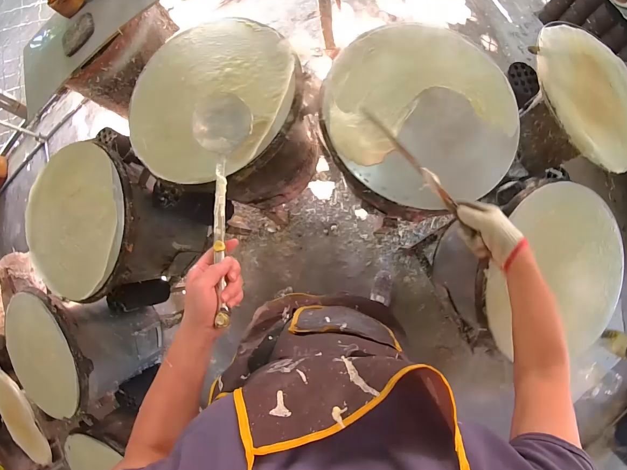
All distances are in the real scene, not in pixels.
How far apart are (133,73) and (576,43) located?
116.9 cm

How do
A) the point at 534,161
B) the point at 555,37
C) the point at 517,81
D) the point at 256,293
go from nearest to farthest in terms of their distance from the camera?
the point at 555,37 → the point at 517,81 → the point at 534,161 → the point at 256,293

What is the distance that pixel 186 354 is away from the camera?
375mm

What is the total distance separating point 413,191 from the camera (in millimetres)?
575

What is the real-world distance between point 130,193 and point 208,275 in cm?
41.9

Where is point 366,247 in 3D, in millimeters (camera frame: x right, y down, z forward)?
(225, 55, 1386)

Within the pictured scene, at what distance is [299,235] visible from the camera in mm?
1435

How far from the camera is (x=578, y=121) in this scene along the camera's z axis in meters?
0.514

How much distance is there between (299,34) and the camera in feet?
4.773

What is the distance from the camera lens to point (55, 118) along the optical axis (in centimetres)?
165.8

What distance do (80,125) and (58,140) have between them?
231 millimetres

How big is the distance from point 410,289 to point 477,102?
3.170 ft

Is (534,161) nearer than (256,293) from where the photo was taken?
Yes

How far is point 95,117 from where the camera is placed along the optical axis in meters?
1.557

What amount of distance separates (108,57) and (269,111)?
451 mm

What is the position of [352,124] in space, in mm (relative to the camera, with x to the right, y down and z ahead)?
(68, -194, 558)

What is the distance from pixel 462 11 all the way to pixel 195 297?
1.949m

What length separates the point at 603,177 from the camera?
4.533 feet

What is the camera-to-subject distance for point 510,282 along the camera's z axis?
43.8 cm

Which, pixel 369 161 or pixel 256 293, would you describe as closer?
pixel 369 161

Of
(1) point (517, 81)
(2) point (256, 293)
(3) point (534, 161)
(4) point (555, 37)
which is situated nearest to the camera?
(4) point (555, 37)

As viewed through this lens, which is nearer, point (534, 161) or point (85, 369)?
point (85, 369)

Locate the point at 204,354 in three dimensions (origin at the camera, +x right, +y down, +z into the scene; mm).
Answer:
(-139, 156, 392)
